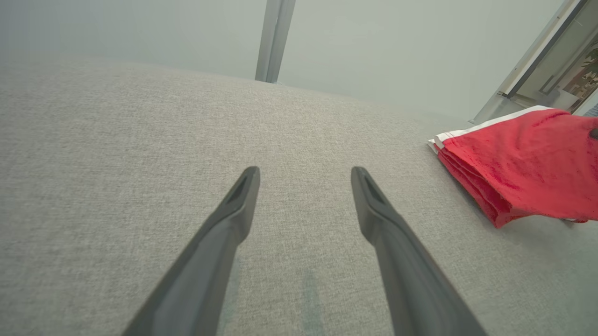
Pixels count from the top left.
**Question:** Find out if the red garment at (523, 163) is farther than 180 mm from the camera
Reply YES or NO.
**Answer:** YES.

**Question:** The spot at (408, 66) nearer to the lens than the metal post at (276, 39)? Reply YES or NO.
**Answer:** NO.

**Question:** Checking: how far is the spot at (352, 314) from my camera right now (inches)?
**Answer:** 5.4 in.

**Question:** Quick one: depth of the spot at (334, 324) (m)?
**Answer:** 0.131 m.

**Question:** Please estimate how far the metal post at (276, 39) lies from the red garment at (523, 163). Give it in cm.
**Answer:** 60.9 cm.

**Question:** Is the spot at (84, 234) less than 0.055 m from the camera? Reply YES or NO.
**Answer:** NO.

